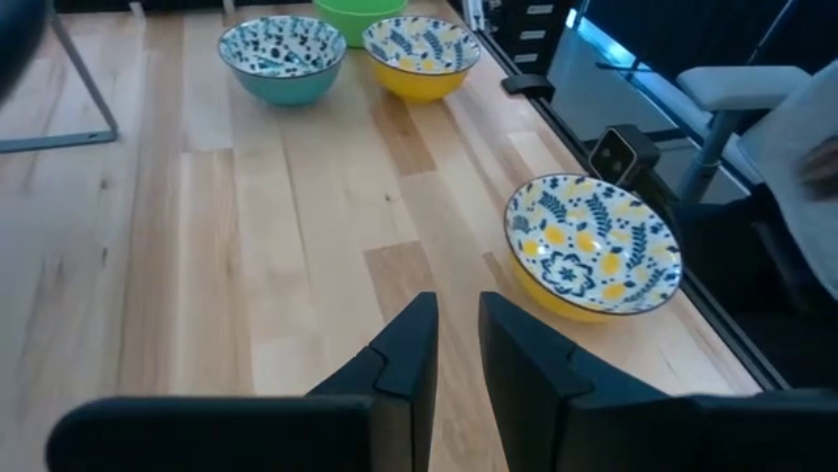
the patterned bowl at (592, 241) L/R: right
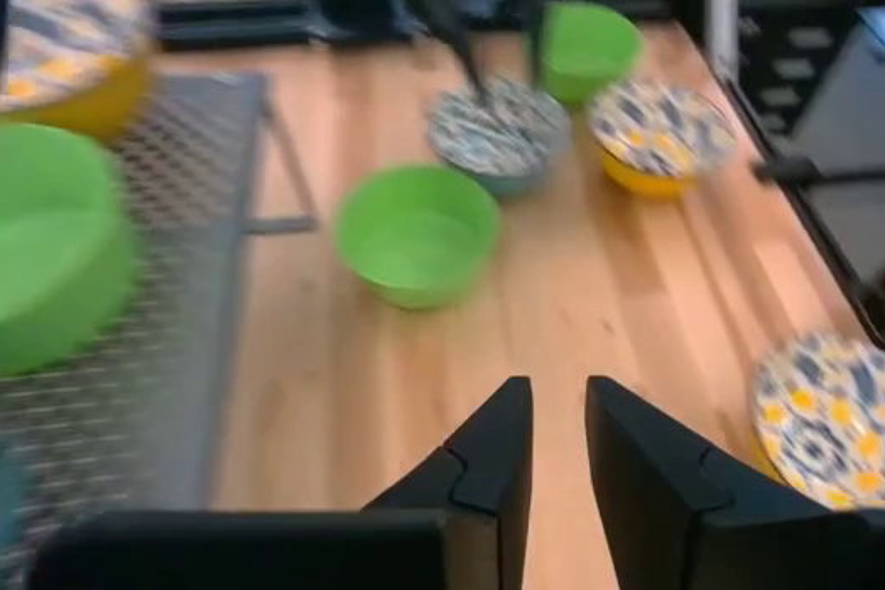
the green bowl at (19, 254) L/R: left
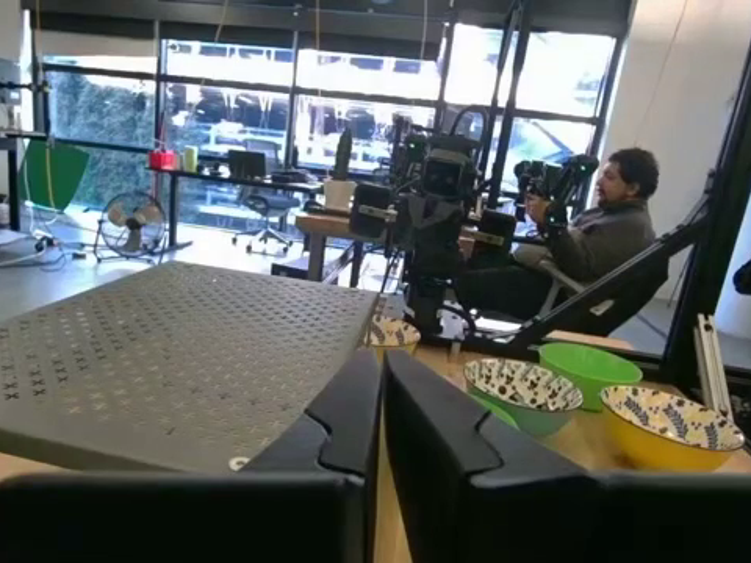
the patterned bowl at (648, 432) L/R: right
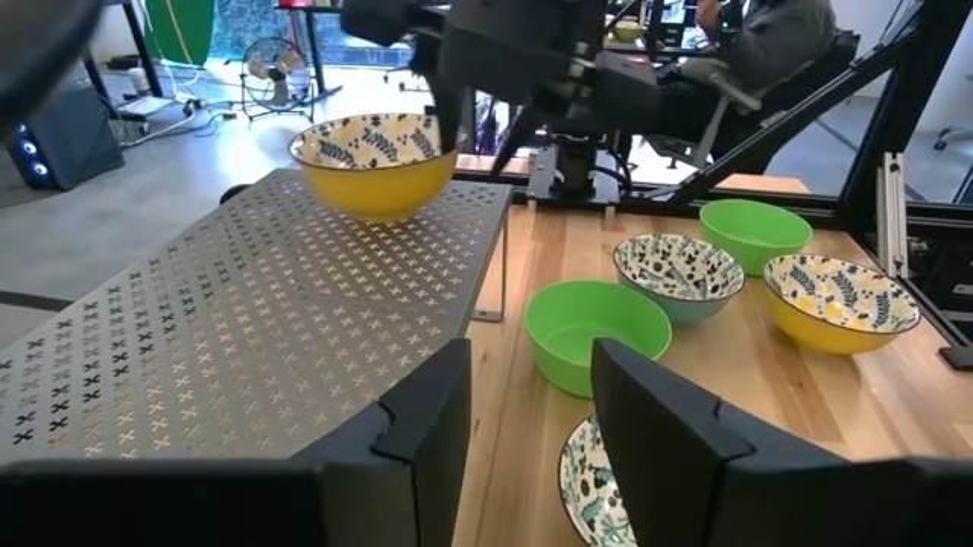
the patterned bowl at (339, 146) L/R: left
